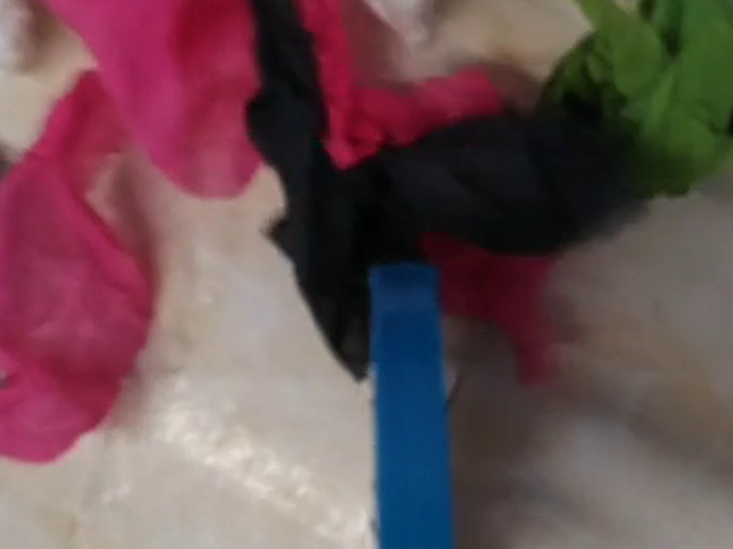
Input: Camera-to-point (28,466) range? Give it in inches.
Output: 8.4 in
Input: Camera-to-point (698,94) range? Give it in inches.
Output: 5.7 in
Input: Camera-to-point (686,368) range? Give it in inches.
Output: 6.8 in
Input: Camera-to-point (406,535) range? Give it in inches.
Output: 4.2 in
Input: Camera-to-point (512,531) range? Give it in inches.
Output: 7.2 in
